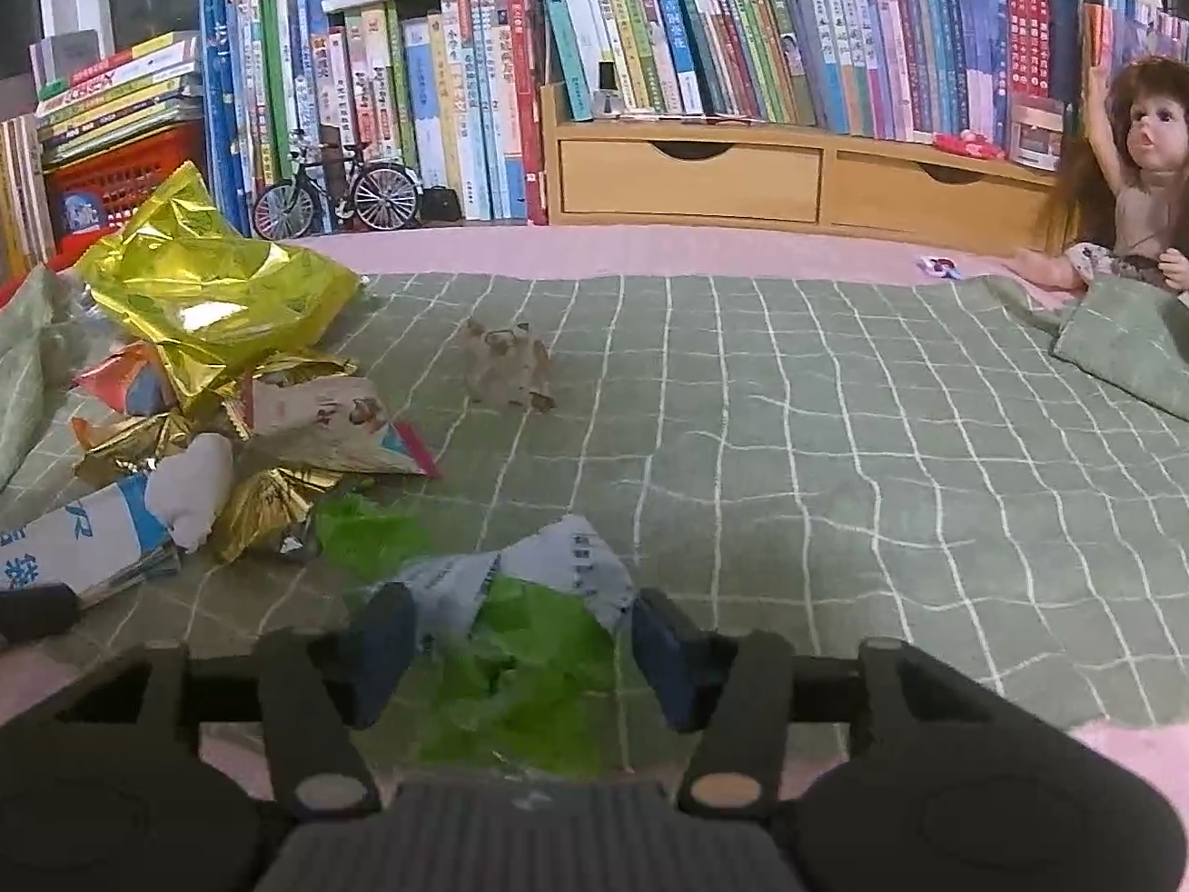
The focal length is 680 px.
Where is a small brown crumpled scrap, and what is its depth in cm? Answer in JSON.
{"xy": [507, 364], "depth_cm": 31.3}
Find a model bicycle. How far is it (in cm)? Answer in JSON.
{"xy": [339, 192], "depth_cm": 63.5}
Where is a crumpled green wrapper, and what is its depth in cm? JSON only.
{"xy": [530, 673], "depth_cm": 12.5}
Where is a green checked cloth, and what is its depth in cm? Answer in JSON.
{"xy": [857, 446], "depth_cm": 26.2}
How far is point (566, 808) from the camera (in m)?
0.054
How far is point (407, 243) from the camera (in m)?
0.564
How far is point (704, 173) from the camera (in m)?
0.551
